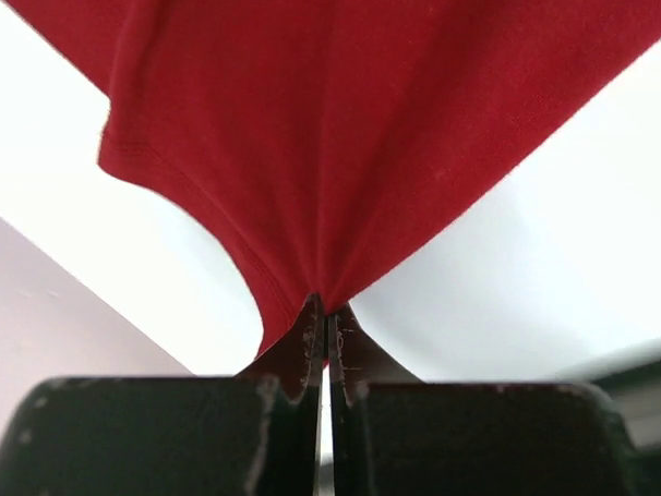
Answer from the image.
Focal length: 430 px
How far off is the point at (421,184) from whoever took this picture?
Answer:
about 14.7 centimeters
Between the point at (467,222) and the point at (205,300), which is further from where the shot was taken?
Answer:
the point at (205,300)
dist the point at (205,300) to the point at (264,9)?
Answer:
about 17.3 centimeters
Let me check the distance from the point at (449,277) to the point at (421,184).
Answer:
about 5.9 centimeters
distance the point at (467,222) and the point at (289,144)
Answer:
about 7.7 centimeters
